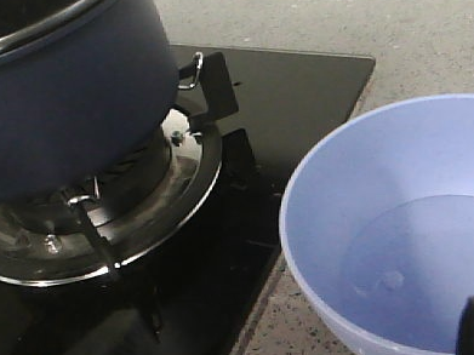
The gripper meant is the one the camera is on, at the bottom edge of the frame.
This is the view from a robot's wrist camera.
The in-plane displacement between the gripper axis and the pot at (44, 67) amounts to 11.4 centimetres to the left and 2.6 centimetres up.
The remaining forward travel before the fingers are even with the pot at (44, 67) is 17.3 centimetres.
